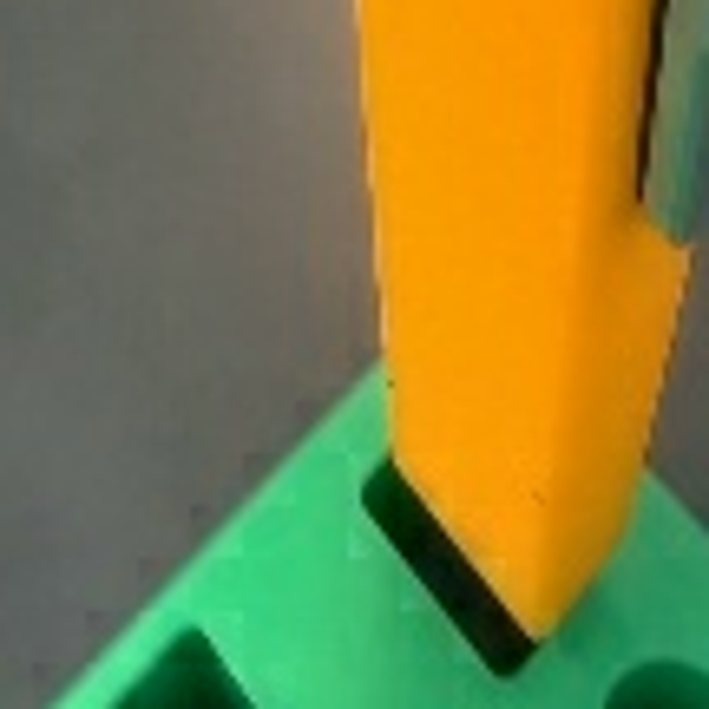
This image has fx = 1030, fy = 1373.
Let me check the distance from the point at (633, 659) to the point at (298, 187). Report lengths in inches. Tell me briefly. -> approx 7.3 inches
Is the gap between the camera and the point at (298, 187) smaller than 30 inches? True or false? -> true
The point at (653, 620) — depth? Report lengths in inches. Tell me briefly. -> Around 9.4 inches.
